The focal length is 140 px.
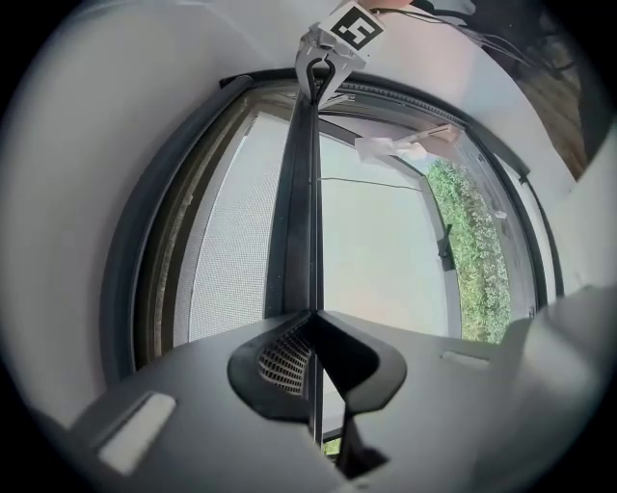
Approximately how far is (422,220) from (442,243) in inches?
4.73

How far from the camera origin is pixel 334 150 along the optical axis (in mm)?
410

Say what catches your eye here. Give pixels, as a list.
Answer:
- pull bar [300,220]
- mesh [227,240]

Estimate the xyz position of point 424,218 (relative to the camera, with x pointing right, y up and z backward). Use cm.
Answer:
(45.8, 11.0, -48.8)

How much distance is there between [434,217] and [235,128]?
739 mm

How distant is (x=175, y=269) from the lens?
0.445 ft

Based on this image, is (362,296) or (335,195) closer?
(362,296)

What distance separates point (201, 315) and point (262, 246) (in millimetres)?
155

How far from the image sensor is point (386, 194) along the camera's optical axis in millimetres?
427

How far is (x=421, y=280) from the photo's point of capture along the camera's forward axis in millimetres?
372

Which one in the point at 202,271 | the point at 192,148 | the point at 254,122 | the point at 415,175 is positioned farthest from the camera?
the point at 415,175

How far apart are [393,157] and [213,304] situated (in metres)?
0.673

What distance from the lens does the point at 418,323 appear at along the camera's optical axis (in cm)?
32.4

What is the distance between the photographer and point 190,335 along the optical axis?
16.8cm

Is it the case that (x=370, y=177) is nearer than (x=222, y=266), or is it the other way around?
(x=222, y=266)

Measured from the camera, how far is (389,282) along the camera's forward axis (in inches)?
12.74

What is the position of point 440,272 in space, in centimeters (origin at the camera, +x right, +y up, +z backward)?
(47.4, -10.1, -42.1)

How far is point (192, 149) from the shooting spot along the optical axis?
0.144 meters
